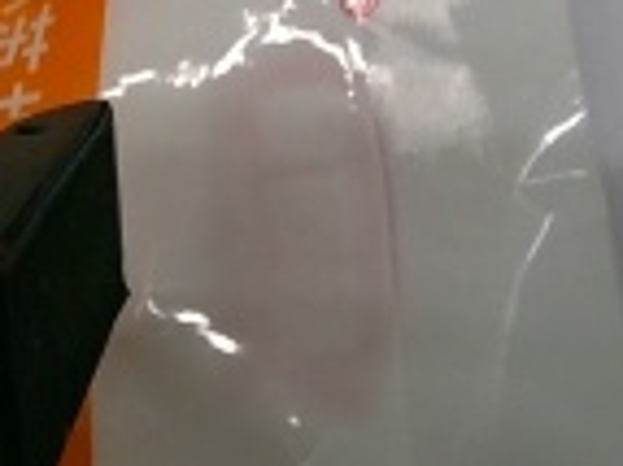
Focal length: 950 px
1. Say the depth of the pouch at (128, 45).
5.1 inches
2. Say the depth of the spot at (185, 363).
4.7 inches
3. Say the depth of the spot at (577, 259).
4.8 inches
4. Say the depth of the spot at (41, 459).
3.1 inches
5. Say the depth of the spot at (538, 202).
4.9 inches
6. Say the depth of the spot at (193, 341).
4.7 inches
